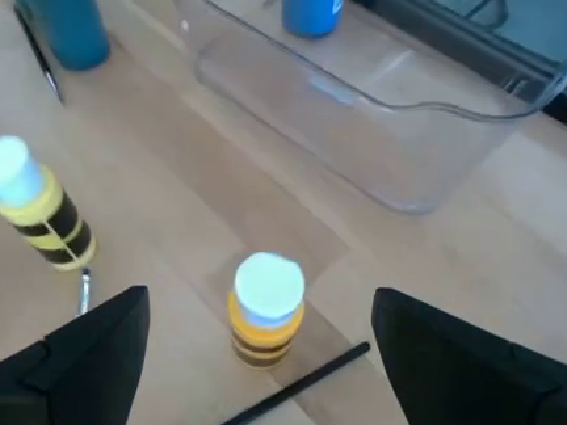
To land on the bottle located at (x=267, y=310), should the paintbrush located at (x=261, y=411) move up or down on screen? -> Up.
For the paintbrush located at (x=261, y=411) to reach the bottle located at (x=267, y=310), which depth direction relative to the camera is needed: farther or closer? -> Closer.
